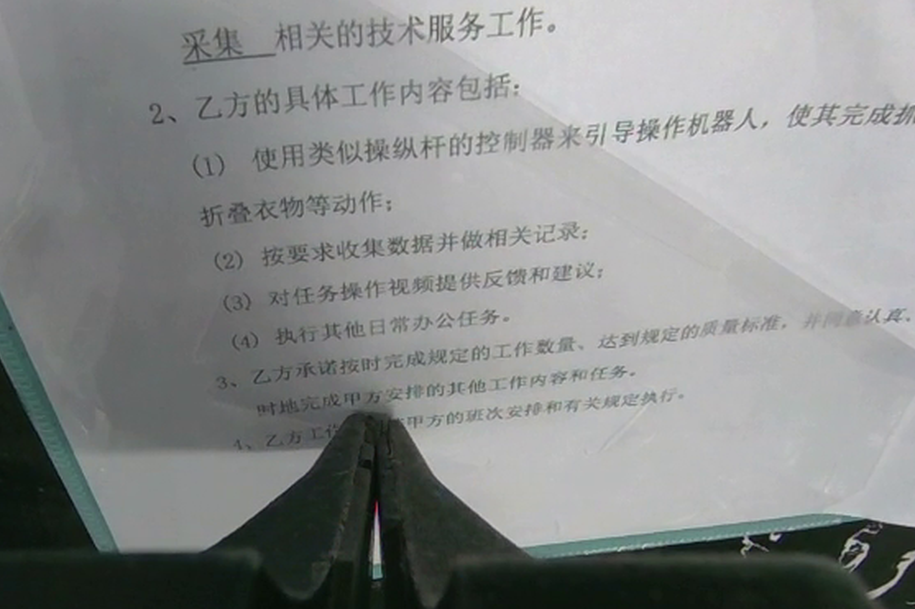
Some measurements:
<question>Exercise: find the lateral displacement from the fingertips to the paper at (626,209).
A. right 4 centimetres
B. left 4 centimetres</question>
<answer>A</answer>
